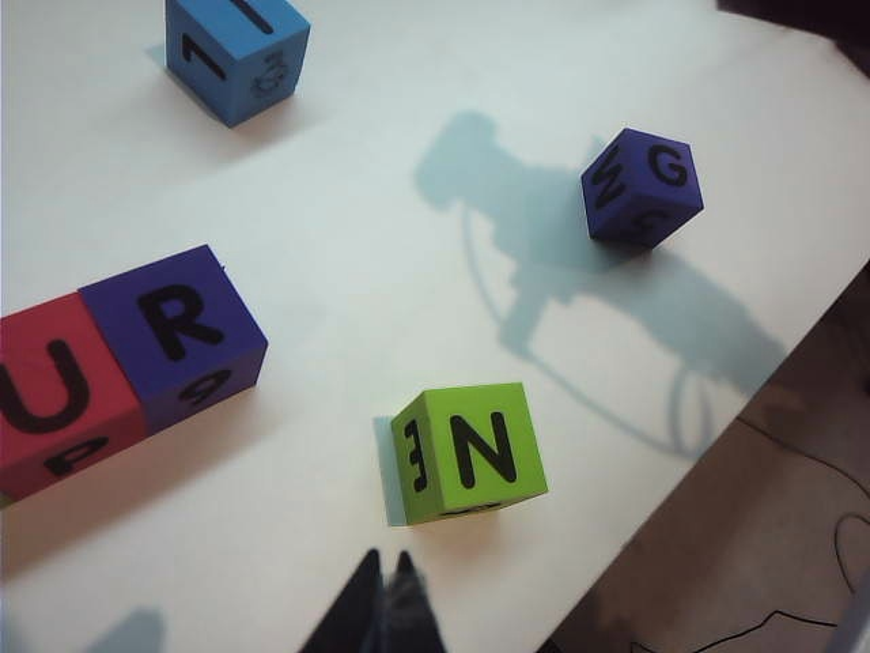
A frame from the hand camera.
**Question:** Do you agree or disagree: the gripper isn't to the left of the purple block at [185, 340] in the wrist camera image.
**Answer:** agree

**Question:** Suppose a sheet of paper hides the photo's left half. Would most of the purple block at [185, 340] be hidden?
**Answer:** yes

